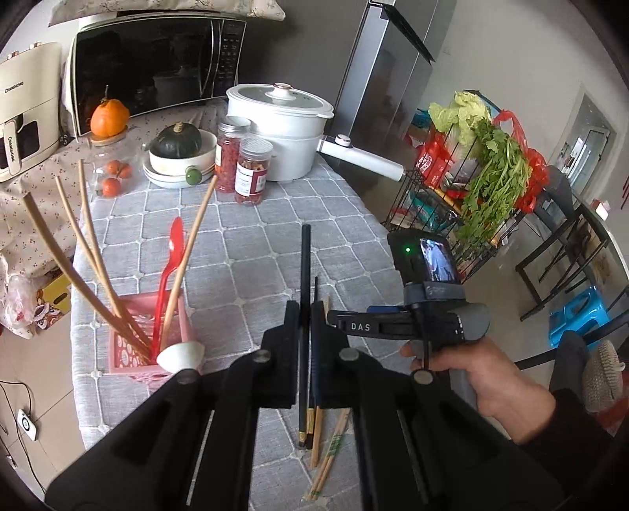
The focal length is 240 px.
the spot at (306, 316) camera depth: 11.9cm
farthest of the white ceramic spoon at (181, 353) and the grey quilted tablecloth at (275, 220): The grey quilted tablecloth
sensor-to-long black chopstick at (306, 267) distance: 13.4cm
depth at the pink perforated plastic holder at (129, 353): 16.9cm
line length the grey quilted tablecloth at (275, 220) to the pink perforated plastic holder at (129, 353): 33.1cm
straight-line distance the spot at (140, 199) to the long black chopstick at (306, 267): 42.2cm
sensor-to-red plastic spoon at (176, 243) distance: 18.1cm
